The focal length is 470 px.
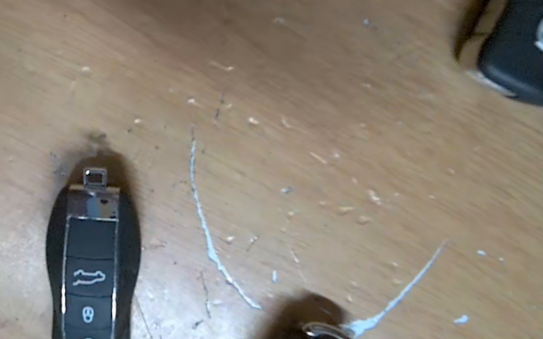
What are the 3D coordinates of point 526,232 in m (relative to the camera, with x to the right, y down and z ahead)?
(0.084, 0.022, 0.201)

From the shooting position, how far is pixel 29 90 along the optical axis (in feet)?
0.47

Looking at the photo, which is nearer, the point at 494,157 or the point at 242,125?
the point at 242,125

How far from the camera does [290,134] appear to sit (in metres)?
0.17

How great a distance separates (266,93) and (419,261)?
8.2cm

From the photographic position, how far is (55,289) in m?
0.14

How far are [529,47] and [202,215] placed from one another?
4.14 inches

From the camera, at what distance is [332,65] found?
0.17m

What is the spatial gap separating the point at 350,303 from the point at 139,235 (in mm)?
82

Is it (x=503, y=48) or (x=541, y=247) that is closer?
(x=503, y=48)

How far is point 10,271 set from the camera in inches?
6.12

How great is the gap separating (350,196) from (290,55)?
0.167 ft

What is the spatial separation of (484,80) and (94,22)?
120mm

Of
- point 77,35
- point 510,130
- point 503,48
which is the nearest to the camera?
point 77,35

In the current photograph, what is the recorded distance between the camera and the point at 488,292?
20.4 cm

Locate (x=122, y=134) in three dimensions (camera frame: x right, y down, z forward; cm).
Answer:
(-5.0, -1.1, 15.4)

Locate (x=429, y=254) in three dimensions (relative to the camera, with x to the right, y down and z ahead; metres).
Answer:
(0.053, 0.029, 0.194)

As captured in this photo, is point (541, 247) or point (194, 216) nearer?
point (194, 216)

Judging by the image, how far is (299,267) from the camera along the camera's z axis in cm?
18.3

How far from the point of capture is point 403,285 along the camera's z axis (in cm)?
19.5

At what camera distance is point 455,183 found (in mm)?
189

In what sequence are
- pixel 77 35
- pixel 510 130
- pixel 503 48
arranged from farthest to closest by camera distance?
pixel 510 130, pixel 503 48, pixel 77 35

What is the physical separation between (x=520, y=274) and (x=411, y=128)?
0.07 meters
